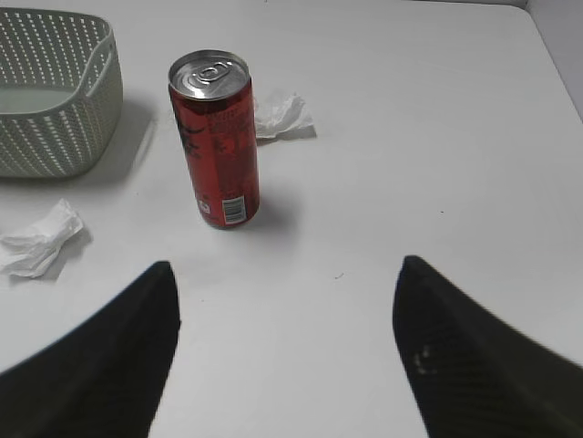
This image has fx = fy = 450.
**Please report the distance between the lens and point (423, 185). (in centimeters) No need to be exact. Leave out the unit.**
43

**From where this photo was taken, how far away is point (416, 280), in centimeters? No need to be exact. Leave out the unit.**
10

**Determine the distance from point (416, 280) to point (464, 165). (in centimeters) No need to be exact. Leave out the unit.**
37

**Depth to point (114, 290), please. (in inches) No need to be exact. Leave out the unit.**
14

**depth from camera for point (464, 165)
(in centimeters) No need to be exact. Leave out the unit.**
44

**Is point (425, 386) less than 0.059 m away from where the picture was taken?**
no

